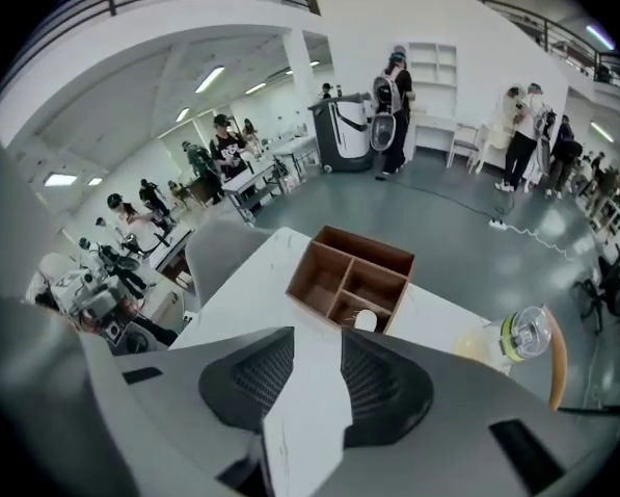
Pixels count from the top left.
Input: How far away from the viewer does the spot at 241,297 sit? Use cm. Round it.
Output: about 41 cm
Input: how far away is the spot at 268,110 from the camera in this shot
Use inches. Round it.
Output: about 214 in
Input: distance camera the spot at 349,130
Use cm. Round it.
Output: about 173 cm
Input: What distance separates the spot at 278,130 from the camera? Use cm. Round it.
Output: about 603 cm
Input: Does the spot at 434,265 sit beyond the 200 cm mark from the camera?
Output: nope
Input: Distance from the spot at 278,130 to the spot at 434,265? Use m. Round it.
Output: about 7.70 m
